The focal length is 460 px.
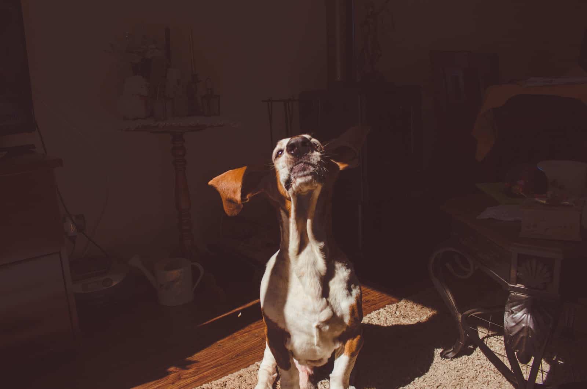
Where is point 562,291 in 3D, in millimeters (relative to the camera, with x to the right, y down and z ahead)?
(706, 254, 1216)

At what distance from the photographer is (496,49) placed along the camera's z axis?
3.93m

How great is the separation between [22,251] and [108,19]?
128cm

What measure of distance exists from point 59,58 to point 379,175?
176cm

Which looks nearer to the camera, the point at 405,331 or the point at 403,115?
the point at 405,331

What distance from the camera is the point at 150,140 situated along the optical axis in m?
2.57

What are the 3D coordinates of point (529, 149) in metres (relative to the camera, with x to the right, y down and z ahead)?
(1.48, -0.28, 2.90)

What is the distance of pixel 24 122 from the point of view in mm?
1920

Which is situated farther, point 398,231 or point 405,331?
point 398,231

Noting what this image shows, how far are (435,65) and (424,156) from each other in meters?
0.81

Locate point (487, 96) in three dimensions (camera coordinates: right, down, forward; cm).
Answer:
(119, -60, 285)

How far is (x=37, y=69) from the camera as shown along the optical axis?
222cm

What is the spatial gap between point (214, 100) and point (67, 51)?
0.75m

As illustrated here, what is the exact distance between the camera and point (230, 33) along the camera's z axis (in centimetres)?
279

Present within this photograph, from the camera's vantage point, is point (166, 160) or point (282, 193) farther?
point (166, 160)

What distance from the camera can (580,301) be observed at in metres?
2.08

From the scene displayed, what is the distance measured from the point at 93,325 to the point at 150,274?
0.34 meters

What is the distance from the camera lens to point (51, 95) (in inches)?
89.2

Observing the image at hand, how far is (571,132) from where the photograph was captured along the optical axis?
287cm

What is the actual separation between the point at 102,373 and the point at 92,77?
4.71 feet

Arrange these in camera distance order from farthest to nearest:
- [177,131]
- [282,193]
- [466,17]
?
[466,17] > [177,131] > [282,193]

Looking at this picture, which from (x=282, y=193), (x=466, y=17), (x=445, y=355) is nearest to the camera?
(x=282, y=193)

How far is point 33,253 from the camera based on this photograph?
1752mm
